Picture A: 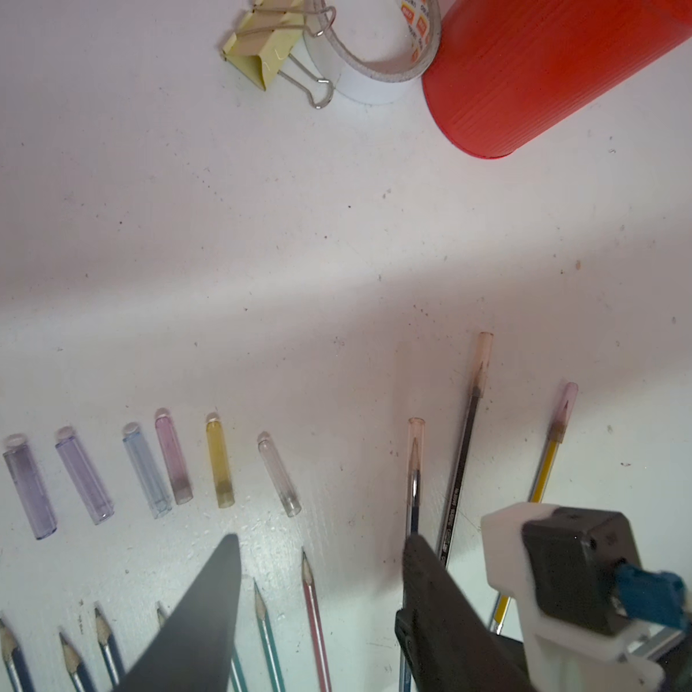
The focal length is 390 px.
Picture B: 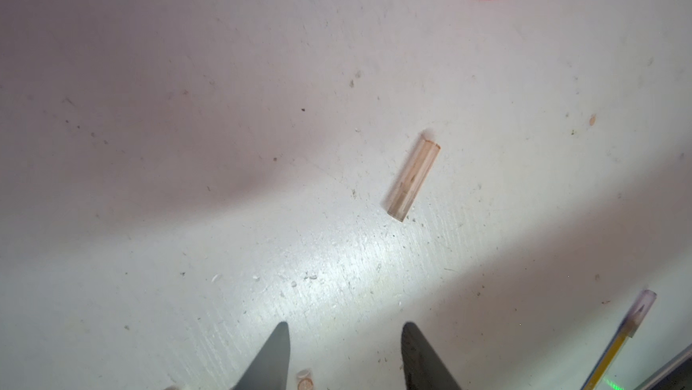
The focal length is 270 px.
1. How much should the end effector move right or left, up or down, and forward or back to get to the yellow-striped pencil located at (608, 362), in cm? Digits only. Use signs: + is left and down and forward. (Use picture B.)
[-27.2, 18.7, 10.6]
